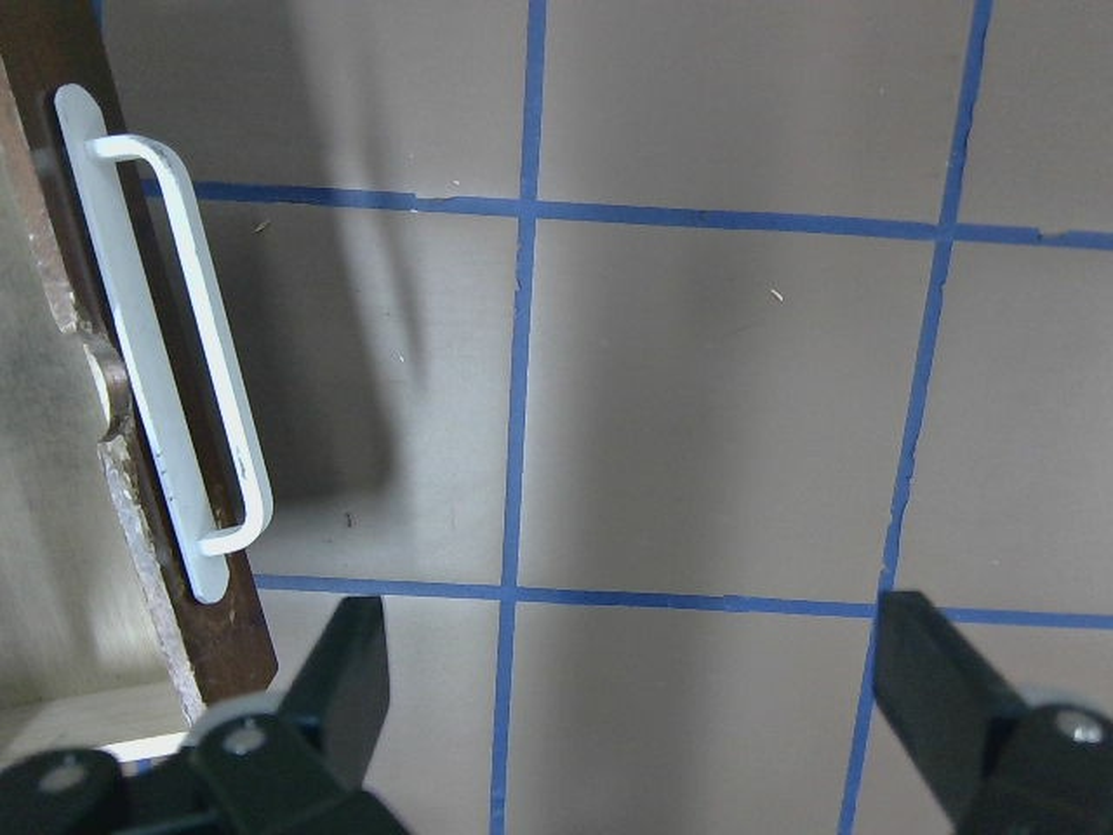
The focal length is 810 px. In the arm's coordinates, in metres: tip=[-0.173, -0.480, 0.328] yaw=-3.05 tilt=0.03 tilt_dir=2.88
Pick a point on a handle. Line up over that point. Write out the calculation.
Handle: at (94, 152)
Going straight down, the gripper lands at: (589, 361)
Offset right in the picture ≈ -0.184 m
Offset up in the picture ≈ 0.106 m
Picture right, in the arm's axes = (cos(yaw), sin(yaw)) = (cos(-3.05), sin(-3.05)) = (-0.996, -0.091)
Picture up, in the arm's axes = (-sin(yaw), cos(yaw)) = (0.091, -0.996)
Move = offset right * picture right + offset up * picture up = -0.184 * (-0.996, -0.091) + 0.106 * (0.091, -0.996) = (0.193, -0.089) m
New position = tip + move = (-0.173, -0.480) + (0.193, -0.089) = (0.020, -0.569) m
Length of the move = sqrt(0.193^2 + (-0.089)^2) = 0.213 m
Lined up before moving (within 0.02 m)? 0.213 >= 0.02, so no
